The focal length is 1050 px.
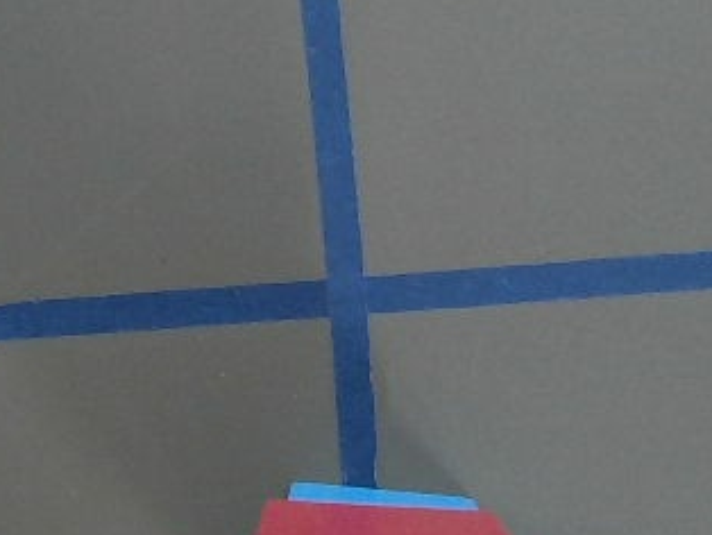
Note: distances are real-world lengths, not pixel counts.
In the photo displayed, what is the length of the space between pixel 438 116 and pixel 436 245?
3.4 centimetres

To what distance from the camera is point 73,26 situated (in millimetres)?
276

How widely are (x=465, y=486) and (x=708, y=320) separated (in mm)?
76

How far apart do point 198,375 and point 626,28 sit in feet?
0.474

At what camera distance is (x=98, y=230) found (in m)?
0.277

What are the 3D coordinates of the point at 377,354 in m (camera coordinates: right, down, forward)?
(0.006, 0.023, 0.277)

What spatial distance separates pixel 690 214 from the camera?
27.5 cm

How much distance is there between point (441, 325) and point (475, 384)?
0.018 metres

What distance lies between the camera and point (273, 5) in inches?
10.82

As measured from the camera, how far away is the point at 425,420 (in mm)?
278

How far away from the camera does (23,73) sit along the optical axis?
0.276m

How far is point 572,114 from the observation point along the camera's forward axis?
27.5cm

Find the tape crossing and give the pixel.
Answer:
(343,295)

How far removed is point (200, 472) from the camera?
27.9 centimetres

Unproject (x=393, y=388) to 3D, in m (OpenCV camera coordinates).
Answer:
(0.010, 0.032, 0.278)
